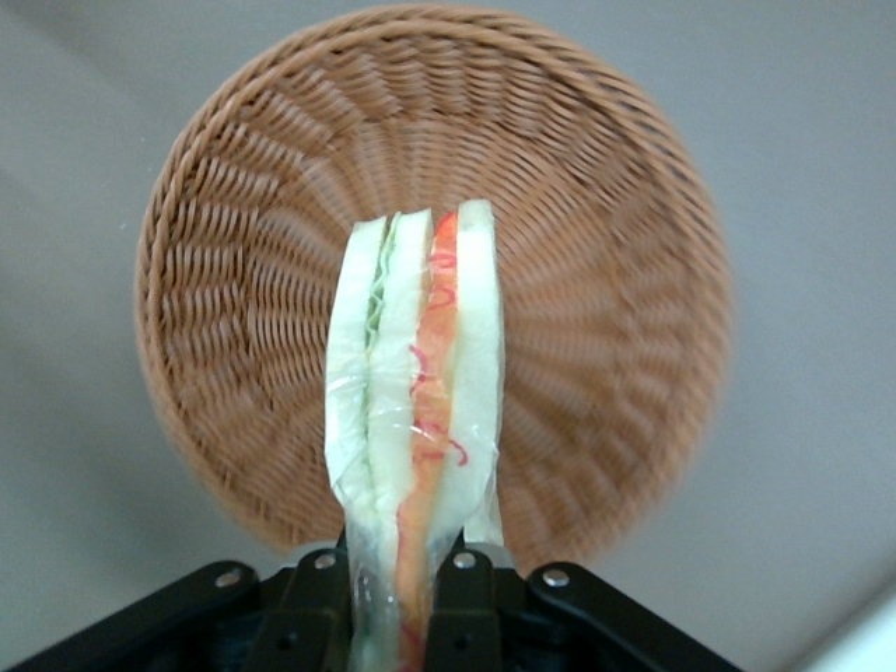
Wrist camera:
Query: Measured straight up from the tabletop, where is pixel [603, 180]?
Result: around 25 mm
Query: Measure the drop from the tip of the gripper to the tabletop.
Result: around 163 mm
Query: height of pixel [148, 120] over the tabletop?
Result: around 0 mm
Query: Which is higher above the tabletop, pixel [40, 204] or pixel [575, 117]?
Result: pixel [575, 117]
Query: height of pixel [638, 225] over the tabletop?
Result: around 32 mm
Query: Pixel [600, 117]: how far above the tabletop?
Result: around 51 mm
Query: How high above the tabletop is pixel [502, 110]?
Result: around 23 mm
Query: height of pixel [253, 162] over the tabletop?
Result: around 32 mm
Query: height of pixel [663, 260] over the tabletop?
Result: around 40 mm
